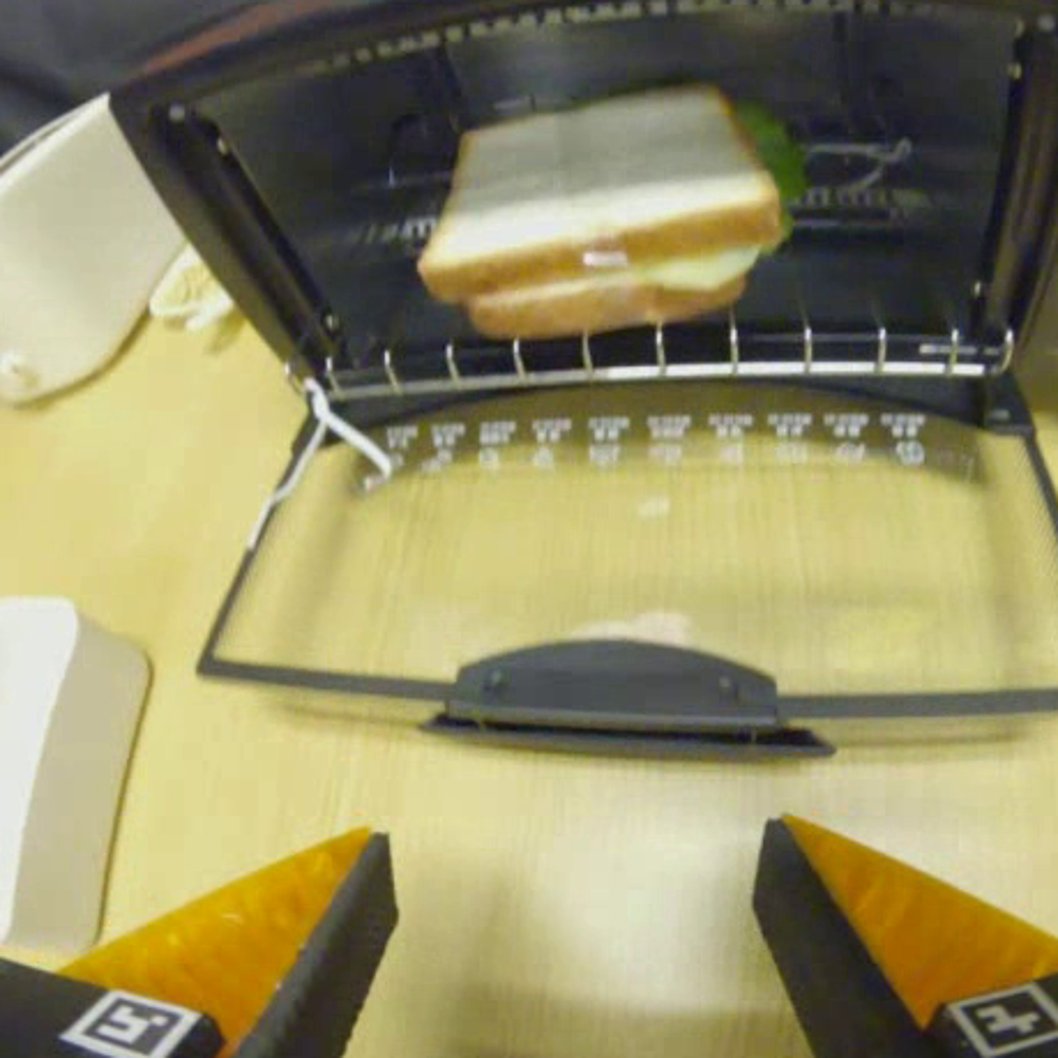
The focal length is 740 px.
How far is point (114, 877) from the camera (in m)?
0.210
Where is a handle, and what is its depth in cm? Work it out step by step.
Pixel: (618, 690)
Edge pixels: (452, 686), (777, 705)
Apparent size = sqrt((777 - 452)^2 + (705 - 686)^2) = 326 px
Actual size ≈ 8.3 cm
Depth = focal length * actual size / apparent size = 740 * 8.3 / 326 = 18.8 cm
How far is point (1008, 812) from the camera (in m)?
0.177
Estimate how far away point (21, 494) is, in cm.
35.3
